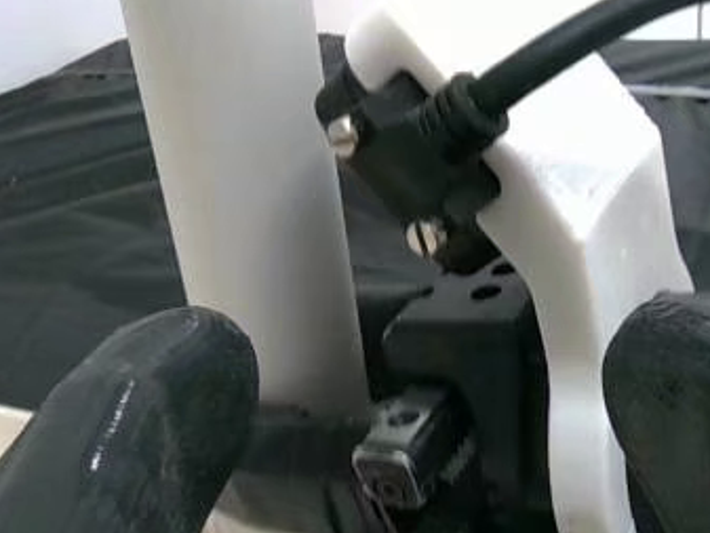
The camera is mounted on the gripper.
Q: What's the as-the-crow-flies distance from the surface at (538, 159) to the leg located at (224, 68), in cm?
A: 6.3 cm
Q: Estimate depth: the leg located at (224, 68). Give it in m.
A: 0.158 m
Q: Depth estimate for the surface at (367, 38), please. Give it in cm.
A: 13.2 cm
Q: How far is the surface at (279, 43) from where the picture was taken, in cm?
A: 16.0 cm
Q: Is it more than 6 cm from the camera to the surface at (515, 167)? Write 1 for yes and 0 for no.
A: 1
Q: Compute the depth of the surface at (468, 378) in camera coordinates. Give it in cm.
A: 15.1 cm
